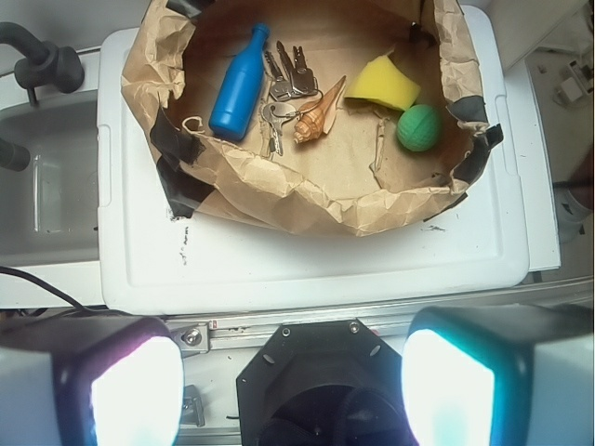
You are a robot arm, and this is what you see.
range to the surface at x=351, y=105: 29.2 centimeters.
